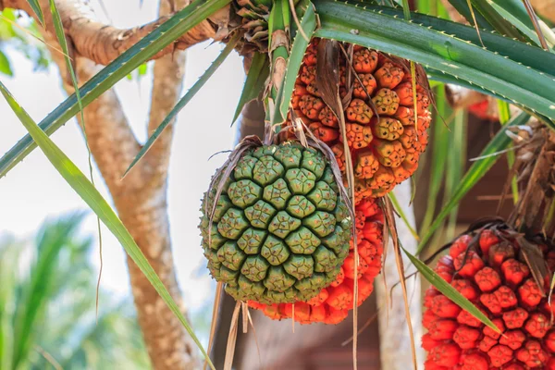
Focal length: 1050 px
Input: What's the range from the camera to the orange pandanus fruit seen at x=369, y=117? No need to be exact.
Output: 1.2 m
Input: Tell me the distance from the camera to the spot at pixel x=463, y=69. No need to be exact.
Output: 1.0 m
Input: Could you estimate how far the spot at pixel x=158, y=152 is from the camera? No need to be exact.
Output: 1.9 m
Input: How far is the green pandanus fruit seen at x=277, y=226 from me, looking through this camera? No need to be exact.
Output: 1.1 m
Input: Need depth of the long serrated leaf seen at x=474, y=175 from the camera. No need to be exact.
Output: 1.5 m
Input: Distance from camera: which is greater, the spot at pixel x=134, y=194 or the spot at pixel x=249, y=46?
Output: the spot at pixel x=134, y=194
